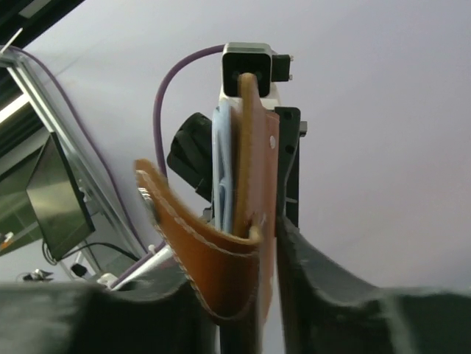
Query: fingertips to the brown card holder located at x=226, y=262 under 9.7 cm? (Y/N)
Result: Y
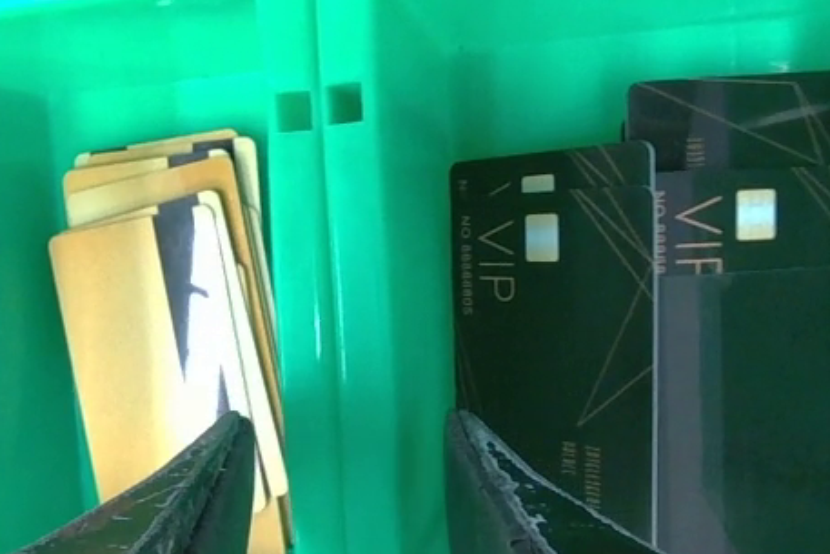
Query: fingertips to the dark card located at x=553, y=222 under 3 cm? (Y/N)
Result: N
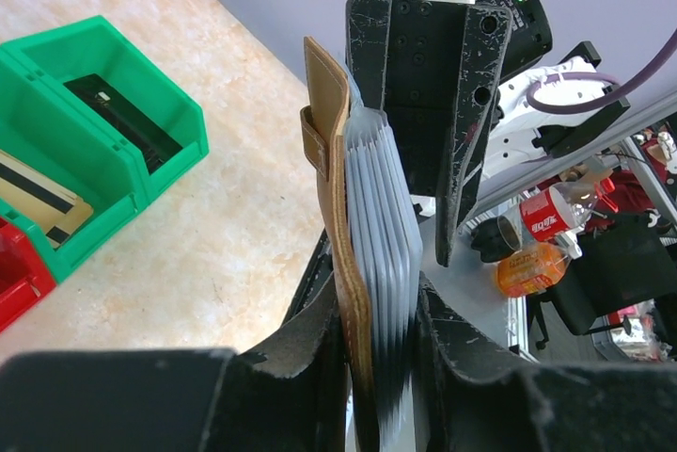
Query: fingertips to the red bin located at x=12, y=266 under 80 cm? (Y/N)
Result: Y
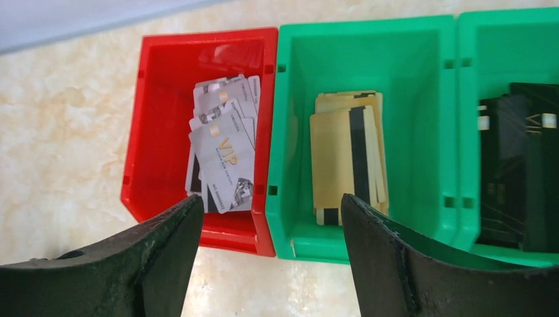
Query: fingertips to the red bin located at x=185, y=59 under 8 cm? (Y/N)
Result: N
